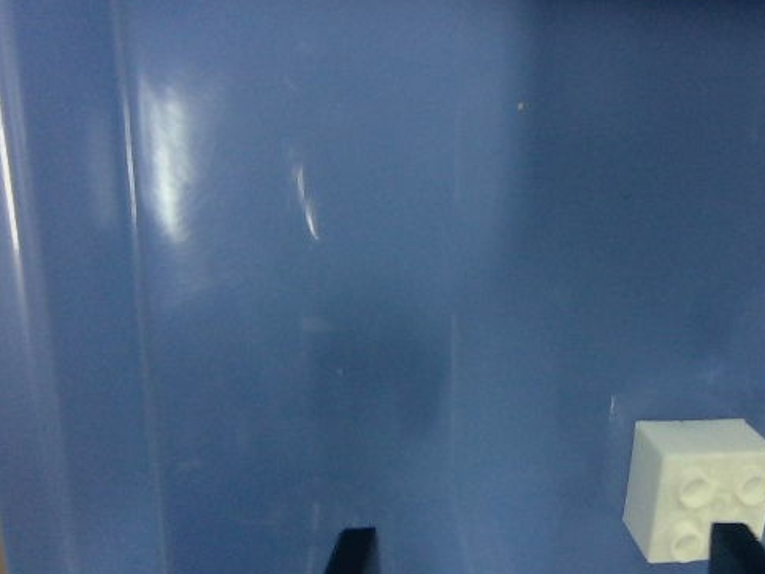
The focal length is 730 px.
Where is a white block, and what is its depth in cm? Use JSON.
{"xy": [699, 473], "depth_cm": 18.5}
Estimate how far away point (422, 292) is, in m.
0.182
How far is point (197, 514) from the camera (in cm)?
18.8
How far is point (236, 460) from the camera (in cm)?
18.6
